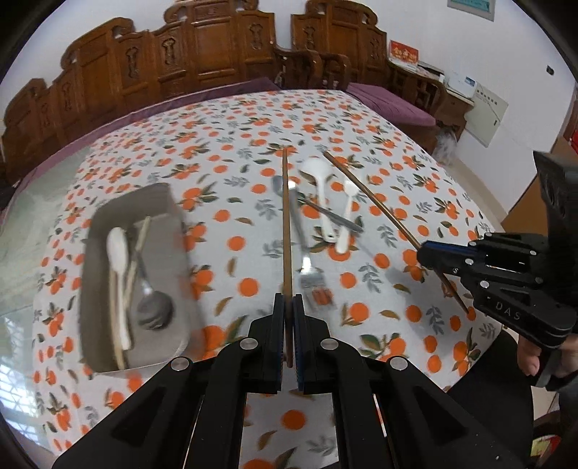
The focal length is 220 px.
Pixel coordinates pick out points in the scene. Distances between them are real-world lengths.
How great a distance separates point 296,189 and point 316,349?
0.850 ft

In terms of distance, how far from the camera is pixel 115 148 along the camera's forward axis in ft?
1.28

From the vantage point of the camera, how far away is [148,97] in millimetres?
830

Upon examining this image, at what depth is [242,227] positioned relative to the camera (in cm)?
26.6

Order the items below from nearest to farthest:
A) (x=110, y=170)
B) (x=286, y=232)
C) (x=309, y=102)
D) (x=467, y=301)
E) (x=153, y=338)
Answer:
(x=286, y=232)
(x=153, y=338)
(x=467, y=301)
(x=110, y=170)
(x=309, y=102)

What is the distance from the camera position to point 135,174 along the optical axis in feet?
1.07

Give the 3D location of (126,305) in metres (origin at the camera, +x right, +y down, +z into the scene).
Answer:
(-0.182, 0.067, 0.195)

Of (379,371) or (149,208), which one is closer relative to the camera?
(379,371)

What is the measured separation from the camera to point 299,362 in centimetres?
7.5

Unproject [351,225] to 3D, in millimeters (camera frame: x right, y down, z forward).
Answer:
(75, -24, 259)

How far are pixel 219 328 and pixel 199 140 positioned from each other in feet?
1.19

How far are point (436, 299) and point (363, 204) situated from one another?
164mm

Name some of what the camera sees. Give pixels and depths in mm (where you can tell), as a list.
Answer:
- brown chopstick [285, 224]
- metal spoon [154, 307]: 189 mm
- white spoon [118, 253]: 217 mm
- grey tray [173, 217]: 266 mm

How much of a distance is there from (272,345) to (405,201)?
32.1 centimetres

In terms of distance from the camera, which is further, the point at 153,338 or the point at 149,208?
the point at 149,208

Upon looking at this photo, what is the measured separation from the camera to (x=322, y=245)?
25.8cm

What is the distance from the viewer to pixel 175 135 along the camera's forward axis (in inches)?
15.86

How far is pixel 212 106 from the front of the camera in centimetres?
49.6
